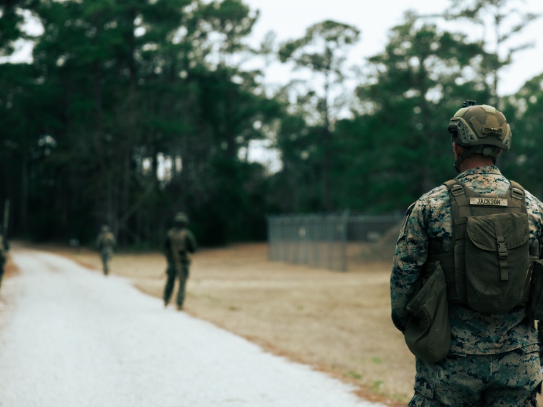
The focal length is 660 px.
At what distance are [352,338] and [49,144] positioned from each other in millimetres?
67584

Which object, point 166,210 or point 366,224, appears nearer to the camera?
point 366,224

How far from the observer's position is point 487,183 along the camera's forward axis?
3.25 meters

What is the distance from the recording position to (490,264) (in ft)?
10.0

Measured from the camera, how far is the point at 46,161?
52215 mm

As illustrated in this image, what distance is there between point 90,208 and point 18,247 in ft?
26.8

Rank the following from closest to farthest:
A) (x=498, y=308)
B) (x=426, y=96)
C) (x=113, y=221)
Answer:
(x=498, y=308)
(x=426, y=96)
(x=113, y=221)

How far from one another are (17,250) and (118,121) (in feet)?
42.9

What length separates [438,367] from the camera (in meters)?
3.14

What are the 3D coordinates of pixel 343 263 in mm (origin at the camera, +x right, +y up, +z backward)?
(3353, -2813, -30864)

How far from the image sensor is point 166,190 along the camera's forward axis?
5499 cm

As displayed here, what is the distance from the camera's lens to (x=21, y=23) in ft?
88.3

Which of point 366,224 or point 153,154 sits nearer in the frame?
point 366,224

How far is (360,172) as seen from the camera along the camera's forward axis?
1707 inches

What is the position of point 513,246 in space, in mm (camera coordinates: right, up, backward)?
(1128, -199, -3081)

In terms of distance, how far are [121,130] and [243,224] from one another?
14240mm

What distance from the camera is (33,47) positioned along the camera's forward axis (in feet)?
169

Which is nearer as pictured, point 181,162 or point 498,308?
point 498,308

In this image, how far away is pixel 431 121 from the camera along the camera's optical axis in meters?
41.6

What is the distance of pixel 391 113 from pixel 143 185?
68.9ft

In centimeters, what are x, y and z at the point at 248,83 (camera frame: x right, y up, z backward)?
(-199, 1057, -5874)

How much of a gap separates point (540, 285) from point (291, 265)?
32339 millimetres

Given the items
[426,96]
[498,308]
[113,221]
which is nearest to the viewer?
[498,308]
